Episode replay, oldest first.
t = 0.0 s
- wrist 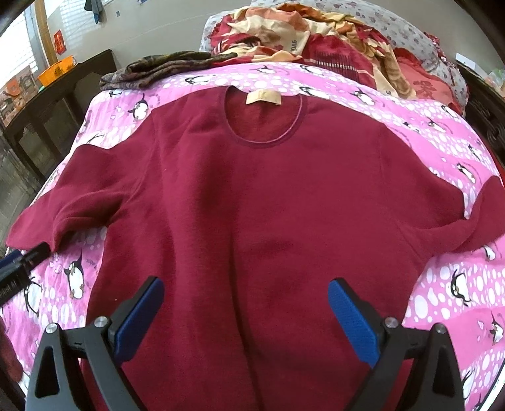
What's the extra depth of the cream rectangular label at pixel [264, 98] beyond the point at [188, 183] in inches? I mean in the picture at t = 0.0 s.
2.2 inches
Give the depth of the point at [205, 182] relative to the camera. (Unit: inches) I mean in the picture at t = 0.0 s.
7.5 inches
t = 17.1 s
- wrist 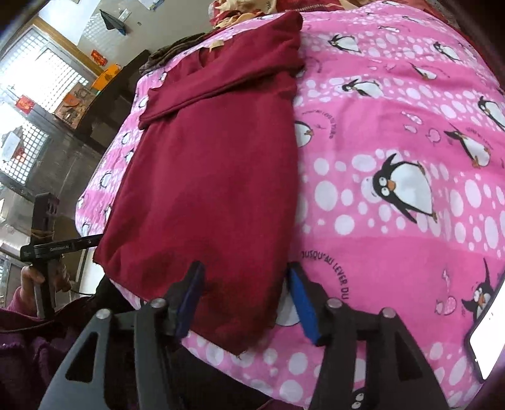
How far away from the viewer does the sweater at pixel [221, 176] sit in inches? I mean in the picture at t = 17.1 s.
7.0 inches
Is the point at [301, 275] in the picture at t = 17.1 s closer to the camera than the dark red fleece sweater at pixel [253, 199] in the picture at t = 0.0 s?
yes
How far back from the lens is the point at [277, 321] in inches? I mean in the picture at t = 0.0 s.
5.1 inches
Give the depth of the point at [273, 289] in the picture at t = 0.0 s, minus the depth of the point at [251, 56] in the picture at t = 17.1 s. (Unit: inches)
-2.8 inches
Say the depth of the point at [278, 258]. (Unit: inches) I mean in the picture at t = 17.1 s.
4.7 inches
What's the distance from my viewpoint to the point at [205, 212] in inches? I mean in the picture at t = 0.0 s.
6.9 inches
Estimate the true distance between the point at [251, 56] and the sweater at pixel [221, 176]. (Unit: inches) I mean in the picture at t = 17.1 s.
8.0 inches
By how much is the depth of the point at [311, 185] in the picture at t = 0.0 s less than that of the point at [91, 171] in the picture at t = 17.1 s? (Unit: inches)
64.7 inches
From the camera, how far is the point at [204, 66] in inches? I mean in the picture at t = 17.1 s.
12.4 inches
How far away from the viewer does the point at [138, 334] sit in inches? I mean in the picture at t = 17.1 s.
2.2 inches
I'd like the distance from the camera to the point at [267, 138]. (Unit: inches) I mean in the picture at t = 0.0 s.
9.1 inches
